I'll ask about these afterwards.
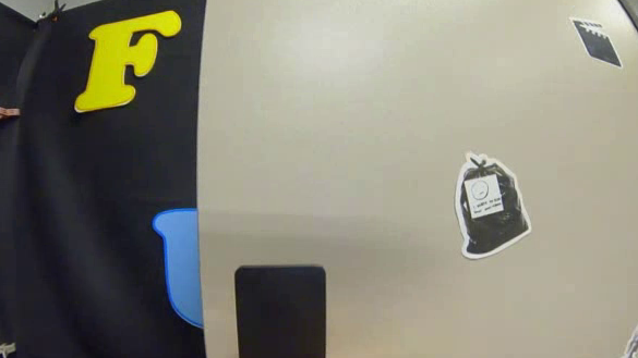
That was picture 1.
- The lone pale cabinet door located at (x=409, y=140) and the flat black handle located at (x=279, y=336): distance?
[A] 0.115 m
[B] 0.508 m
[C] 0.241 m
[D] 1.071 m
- [A]
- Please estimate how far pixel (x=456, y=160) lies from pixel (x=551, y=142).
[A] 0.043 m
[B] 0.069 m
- [B]
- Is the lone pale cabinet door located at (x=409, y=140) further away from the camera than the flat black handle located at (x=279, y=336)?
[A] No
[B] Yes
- [B]
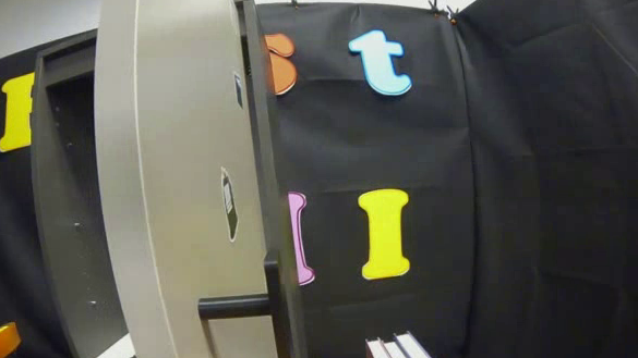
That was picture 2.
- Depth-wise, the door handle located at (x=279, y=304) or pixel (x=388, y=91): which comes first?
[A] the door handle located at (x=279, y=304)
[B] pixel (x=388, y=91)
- [A]
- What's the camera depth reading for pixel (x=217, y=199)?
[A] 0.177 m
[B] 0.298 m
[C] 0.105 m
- [A]
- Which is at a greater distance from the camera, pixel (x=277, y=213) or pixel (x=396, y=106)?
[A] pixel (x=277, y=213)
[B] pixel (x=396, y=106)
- [B]
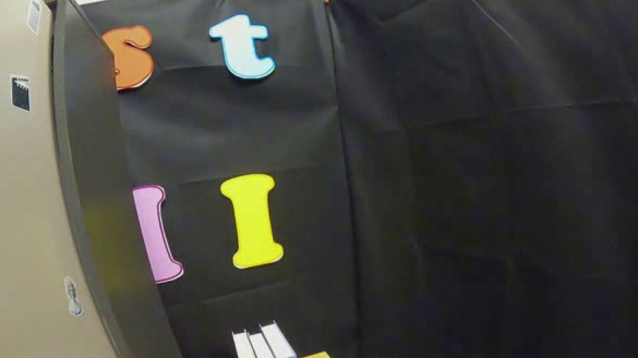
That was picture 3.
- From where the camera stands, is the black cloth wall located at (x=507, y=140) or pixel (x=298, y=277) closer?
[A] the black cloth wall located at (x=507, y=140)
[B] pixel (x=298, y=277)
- [A]
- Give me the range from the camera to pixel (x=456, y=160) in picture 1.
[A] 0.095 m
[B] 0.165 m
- [B]
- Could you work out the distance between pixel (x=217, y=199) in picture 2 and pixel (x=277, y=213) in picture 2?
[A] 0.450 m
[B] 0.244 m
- [B]
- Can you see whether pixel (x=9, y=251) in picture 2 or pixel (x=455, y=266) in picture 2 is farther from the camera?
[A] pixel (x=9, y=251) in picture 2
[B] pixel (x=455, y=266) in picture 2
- [B]
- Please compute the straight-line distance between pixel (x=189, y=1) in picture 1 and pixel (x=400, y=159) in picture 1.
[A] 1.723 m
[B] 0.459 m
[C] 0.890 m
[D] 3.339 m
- [C]
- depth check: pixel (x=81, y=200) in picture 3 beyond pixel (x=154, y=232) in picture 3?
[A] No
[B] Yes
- [A]
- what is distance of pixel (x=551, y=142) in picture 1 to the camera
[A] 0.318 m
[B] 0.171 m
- [B]
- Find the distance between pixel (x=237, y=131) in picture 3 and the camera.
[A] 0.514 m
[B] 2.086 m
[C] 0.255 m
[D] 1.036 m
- [D]
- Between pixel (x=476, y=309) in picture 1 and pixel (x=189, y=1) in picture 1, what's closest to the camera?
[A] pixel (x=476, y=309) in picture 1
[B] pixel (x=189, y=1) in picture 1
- [A]
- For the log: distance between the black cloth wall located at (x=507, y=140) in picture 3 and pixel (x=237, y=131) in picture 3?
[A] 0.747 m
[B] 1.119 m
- [A]
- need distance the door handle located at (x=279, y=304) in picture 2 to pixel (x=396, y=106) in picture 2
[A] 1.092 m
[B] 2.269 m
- [A]
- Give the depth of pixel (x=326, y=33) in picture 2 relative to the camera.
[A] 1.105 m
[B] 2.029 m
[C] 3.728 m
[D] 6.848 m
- [A]
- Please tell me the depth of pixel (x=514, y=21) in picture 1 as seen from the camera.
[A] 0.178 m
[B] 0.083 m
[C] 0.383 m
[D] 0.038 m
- [A]
